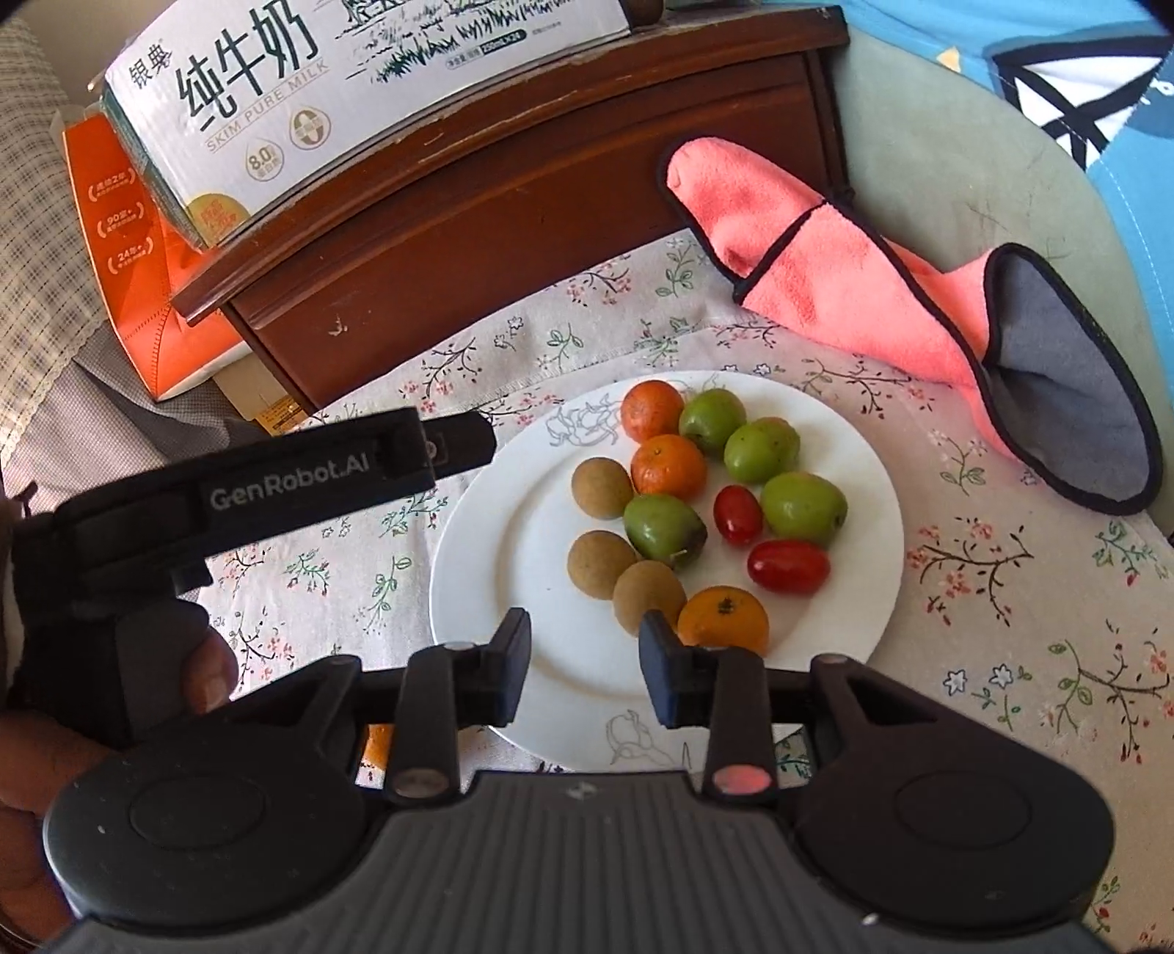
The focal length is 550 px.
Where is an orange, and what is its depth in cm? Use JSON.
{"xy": [723, 614], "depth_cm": 17.4}
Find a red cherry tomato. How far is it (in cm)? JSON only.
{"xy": [776, 564], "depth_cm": 18.8}
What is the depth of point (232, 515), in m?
0.084
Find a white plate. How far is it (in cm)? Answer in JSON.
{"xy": [585, 713], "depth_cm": 18.6}
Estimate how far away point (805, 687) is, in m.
0.085
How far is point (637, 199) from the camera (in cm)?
32.2
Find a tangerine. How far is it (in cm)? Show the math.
Location: (666, 465)
Endpoints: (633, 459), (707, 471)
Size in the image = √((707 − 633)² + (471 − 459)²) = 75 px
Actual size ≈ 3.2 cm
Distance = focal length × actual size / size in the image = 550 × 3.2 / 75 = 23.5 cm
